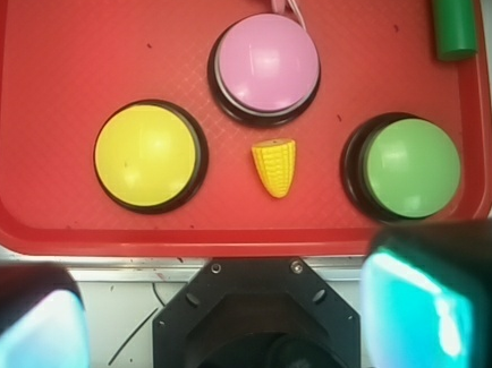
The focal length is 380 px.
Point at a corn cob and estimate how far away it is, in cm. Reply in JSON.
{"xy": [273, 167], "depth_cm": 26.8}
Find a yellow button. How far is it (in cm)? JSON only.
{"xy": [147, 156], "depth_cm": 25.7}
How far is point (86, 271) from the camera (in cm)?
28.6
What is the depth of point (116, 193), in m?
0.261
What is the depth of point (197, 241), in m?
0.281
